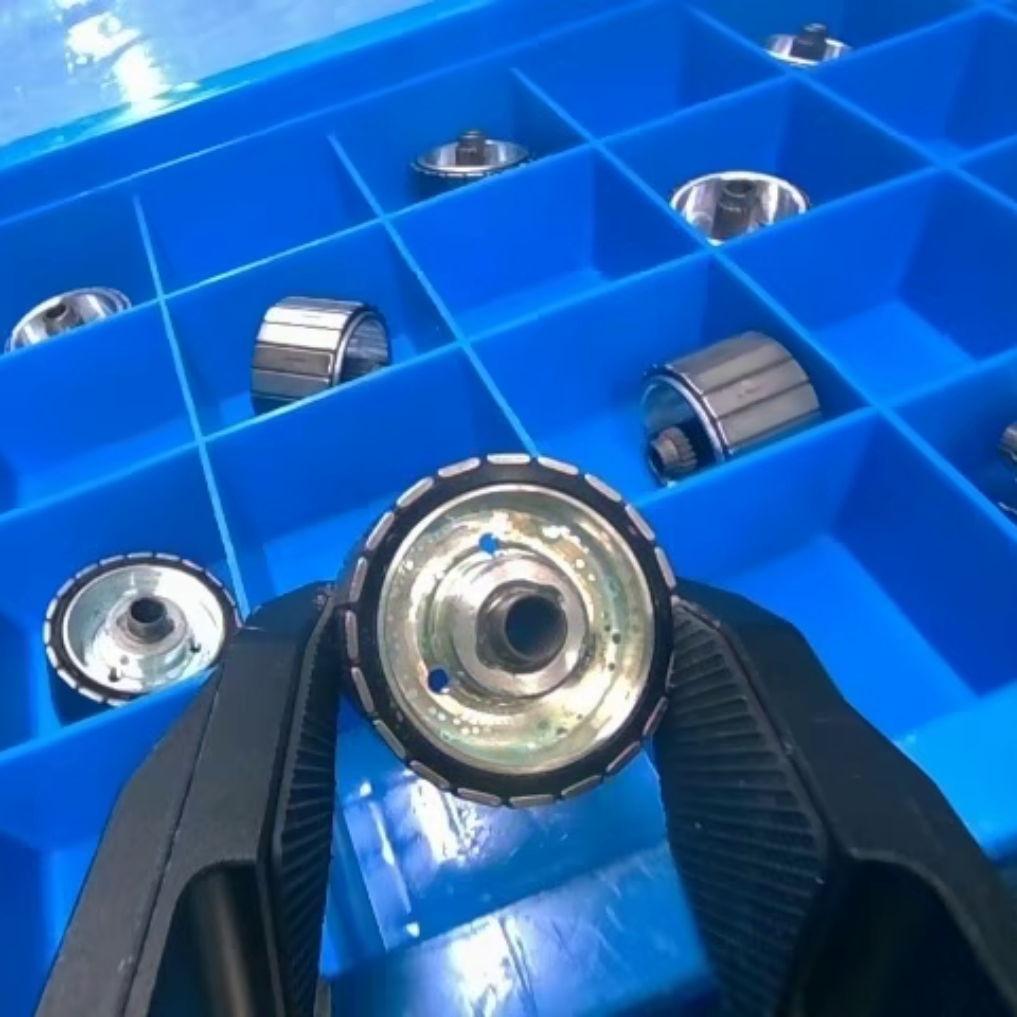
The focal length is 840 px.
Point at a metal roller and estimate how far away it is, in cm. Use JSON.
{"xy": [738, 393], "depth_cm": 15.2}
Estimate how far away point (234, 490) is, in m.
0.167
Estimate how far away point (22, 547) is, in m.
0.159
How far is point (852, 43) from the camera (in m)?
0.237
